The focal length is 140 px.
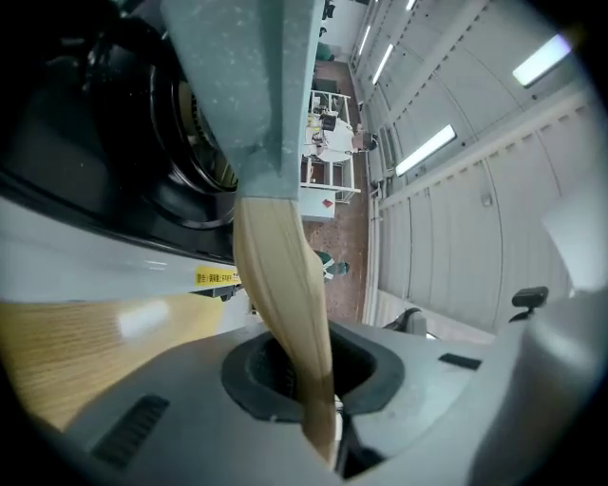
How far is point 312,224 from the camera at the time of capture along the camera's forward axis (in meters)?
3.165

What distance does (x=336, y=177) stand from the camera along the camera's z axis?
3.257 m

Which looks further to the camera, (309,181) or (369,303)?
(369,303)

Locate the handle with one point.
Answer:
(279, 275)

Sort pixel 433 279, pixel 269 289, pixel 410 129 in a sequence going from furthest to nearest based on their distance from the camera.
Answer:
pixel 410 129
pixel 433 279
pixel 269 289

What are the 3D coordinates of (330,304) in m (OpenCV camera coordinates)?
(0.522, 1.346, 3.081)

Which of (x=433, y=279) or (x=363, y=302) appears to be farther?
(x=363, y=302)

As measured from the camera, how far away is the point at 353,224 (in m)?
3.237

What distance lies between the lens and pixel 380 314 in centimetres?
300.1

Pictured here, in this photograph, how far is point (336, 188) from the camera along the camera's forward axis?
2.547 meters

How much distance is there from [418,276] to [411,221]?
3.306ft

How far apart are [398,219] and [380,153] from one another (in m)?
1.634

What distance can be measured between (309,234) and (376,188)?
1.973 meters

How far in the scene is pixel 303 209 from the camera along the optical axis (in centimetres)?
254.9

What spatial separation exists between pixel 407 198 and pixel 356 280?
6.736 ft

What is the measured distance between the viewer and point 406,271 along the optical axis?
2.340m

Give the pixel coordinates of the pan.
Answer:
(247, 75)

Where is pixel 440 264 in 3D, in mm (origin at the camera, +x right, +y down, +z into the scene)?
(1945, 286, 1640)

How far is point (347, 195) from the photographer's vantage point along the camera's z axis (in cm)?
293.4
